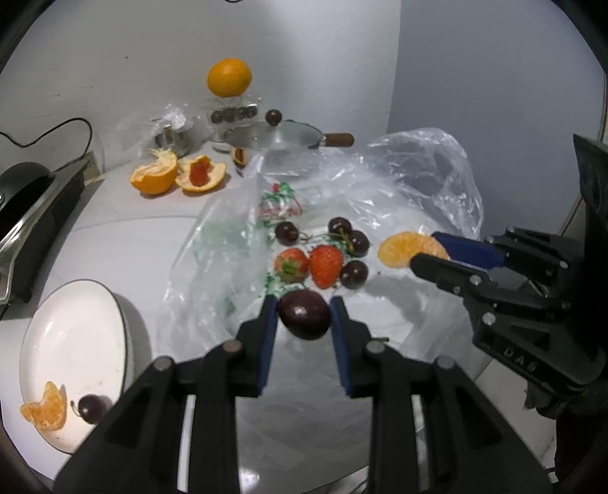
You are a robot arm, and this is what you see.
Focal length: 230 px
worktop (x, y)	x=125, y=228
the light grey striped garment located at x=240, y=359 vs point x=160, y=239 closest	No light grey striped garment in this image.
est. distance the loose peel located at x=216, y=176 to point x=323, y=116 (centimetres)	46
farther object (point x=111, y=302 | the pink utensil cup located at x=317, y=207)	Not visible.
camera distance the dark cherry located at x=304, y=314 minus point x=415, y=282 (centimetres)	-12
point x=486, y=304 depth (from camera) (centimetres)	9
